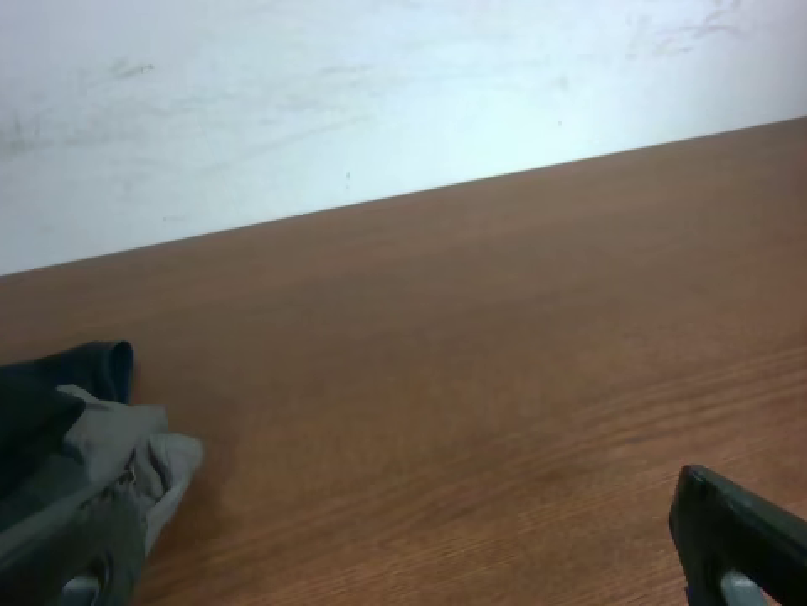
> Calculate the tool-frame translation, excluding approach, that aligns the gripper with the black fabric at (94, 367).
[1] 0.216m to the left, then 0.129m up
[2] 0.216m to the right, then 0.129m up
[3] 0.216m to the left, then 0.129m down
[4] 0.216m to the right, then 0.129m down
3
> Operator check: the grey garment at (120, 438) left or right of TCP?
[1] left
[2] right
1
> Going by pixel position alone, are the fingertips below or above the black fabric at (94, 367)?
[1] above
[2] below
2
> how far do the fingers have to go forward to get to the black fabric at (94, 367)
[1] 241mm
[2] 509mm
1
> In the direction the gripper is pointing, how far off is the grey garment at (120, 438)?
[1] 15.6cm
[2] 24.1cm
1
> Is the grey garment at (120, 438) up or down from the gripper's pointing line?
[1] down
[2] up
1
